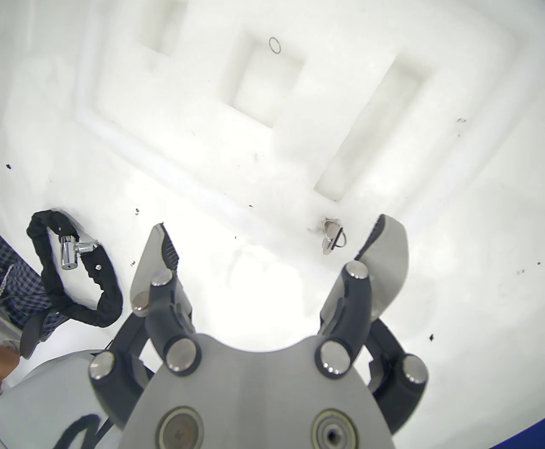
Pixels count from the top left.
[INFO] the spot at pixel (173, 66) distance from lens: 162 mm
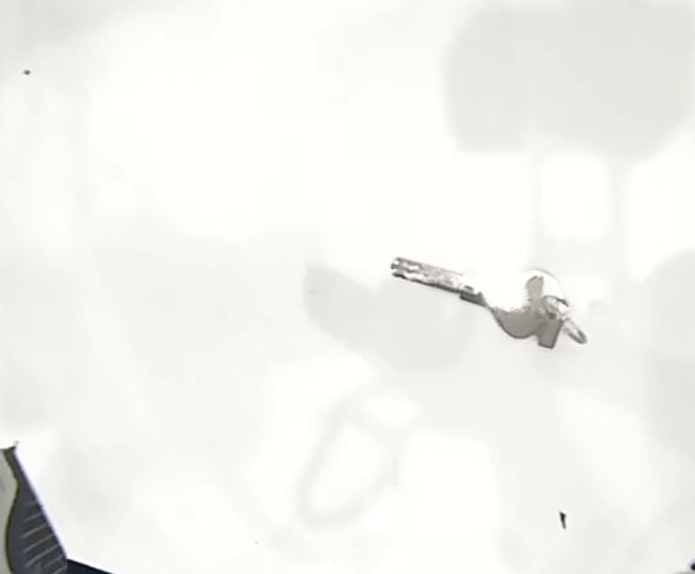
[INFO] the spot at pixel (221, 187) distance from lens: 261 mm
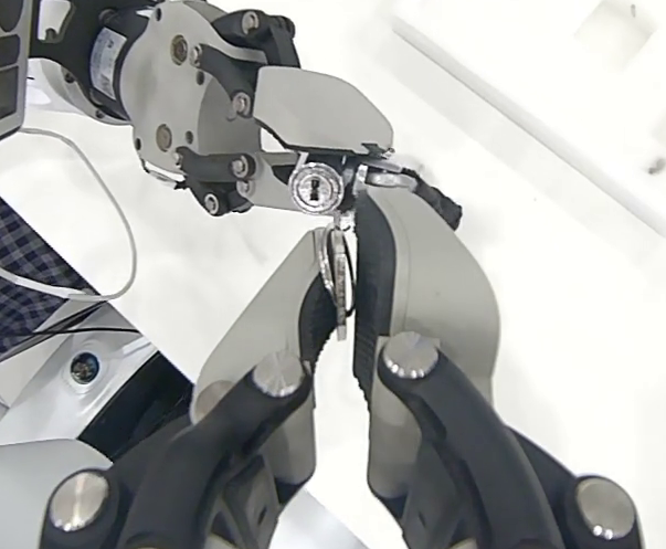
[INFO] the keyhole located at (313, 188) distance from lens: 187 mm
